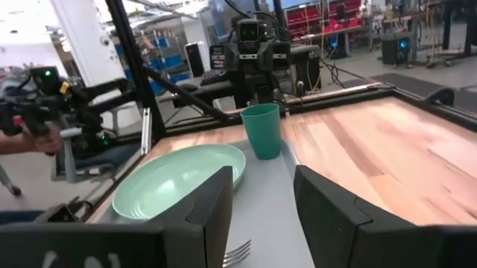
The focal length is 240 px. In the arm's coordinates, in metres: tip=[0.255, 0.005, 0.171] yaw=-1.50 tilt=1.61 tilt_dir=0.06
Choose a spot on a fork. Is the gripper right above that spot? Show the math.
Fork: pixel (234, 257)
Spot straight below the gripper: below the picture
Offset right in the picture ≈ -0.058 m
Offset up in the picture ≈ 0.134 m
Picture right, in the arm's axes = (cos(yaw), sin(yaw)) = (cos(-1.50), sin(-1.50)) = (0.071, -0.997)
Picture up, in the arm's axes = (-sin(yaw), cos(yaw)) = (0.997, 0.071)
Move = offset right * picture right + offset up * picture up = -0.058 * (0.071, -0.997) + 0.134 * (0.997, 0.071) = (0.129, 0.067) m
Goal = tip + move = (0.255, 0.005) + (0.129, 0.067) = (0.384, 0.072) m
Length of the move = sqrt(0.129^2 + 0.067^2) = 0.145 m
Lined up (within 0.02 m)? 0.145 >= 0.02, so no
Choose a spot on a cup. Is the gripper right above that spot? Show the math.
Cup: pixel (261, 115)
Spot straight below the gripper: below the picture
Offset right in the picture ≈ 0.015 m
Offset up in the picture ≈ 0.368 m
Picture right, in the arm's axes = (cos(yaw), sin(yaw)) = (cos(-1.50), sin(-1.50)) = (0.071, -0.997)
Picture up, in the arm's axes = (-sin(yaw), cos(yaw)) = (0.997, 0.071)
Move = offset right * picture right + offset up * picture up = 0.015 * (0.071, -0.997) + 0.368 * (0.997, 0.071) = (0.368, 0.011) m
Goal = tip + move = (0.255, 0.005) + (0.368, 0.011) = (0.623, 0.016) m
Length of the move = sqrt(0.368^2 + 0.011^2) = 0.368 m
Lined up (within 0.02 m)? 0.368 >= 0.02, so no
